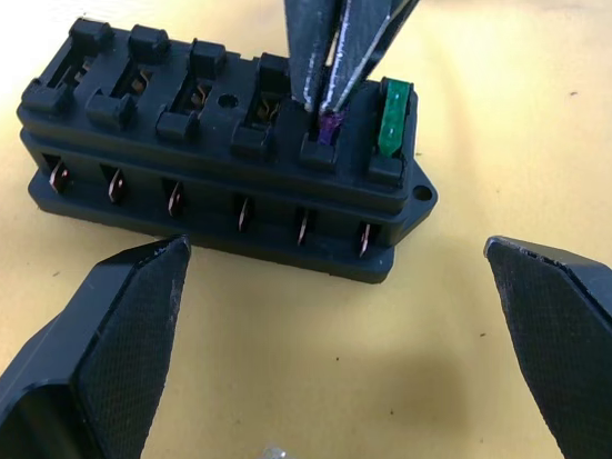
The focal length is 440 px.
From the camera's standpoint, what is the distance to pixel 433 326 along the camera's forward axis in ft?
0.372

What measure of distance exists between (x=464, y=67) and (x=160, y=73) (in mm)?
108

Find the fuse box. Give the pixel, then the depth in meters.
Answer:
(220, 161), 0.097 meters

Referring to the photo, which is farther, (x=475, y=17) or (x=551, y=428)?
(x=475, y=17)

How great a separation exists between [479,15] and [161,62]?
0.427 ft

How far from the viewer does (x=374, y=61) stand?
3.45 inches

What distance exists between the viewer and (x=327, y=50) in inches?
3.37

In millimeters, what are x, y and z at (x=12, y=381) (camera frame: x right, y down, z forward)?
(-37, 19, 55)

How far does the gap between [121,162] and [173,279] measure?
0.033 meters

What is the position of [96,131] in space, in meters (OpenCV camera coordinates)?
(-0.047, -0.022, 0.097)

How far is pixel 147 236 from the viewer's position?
117mm

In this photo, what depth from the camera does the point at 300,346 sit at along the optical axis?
0.357ft

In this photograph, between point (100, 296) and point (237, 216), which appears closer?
point (100, 296)

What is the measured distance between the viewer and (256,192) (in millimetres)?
101

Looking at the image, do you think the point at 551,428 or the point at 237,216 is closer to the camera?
the point at 551,428

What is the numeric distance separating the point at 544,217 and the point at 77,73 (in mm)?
134

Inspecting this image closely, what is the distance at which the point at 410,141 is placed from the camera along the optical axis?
10.1 cm

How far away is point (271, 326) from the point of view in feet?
0.362
